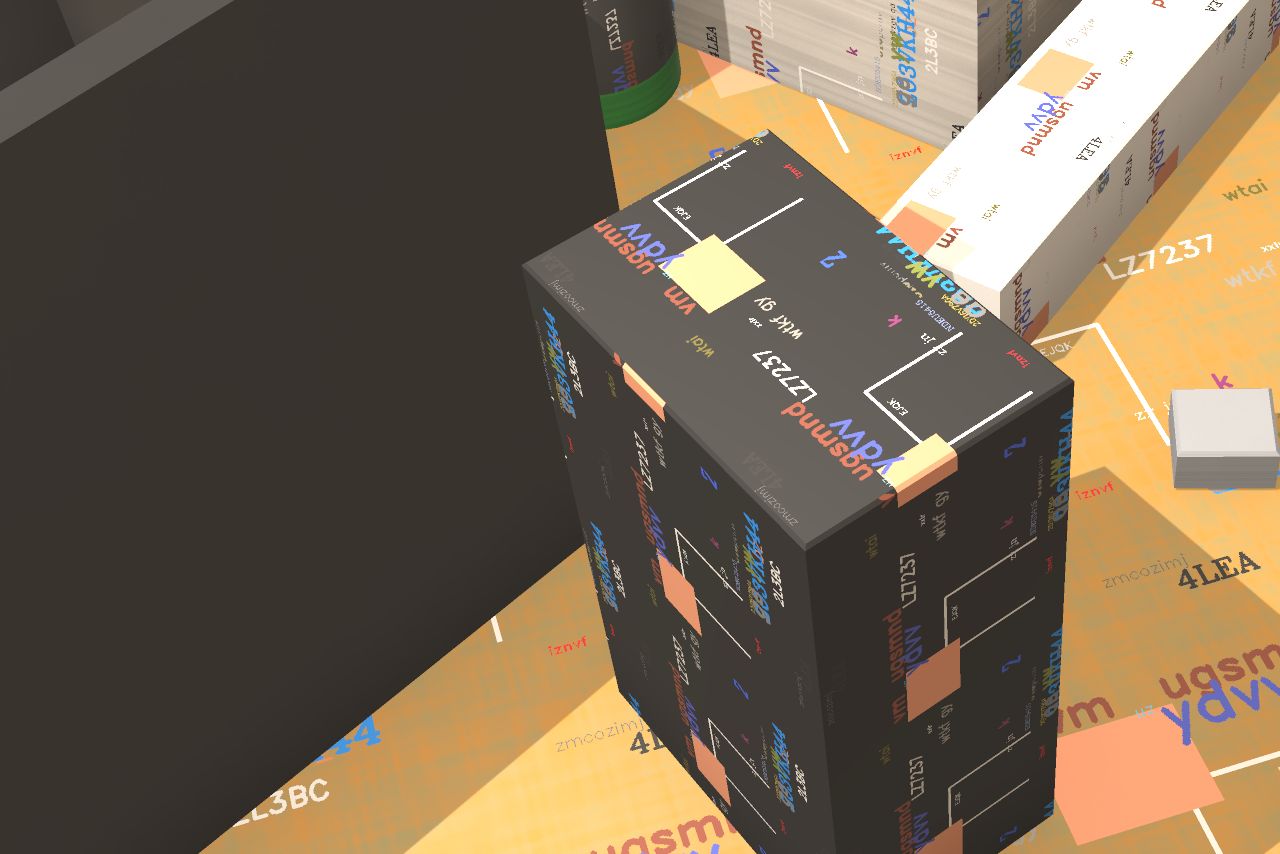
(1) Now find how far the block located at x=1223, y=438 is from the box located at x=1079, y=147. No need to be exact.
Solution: 4 inches
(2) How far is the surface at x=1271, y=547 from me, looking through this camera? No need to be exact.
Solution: 22 inches
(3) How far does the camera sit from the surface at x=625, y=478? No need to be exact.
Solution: 18 inches
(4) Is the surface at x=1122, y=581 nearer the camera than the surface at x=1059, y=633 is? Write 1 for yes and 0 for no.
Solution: 0
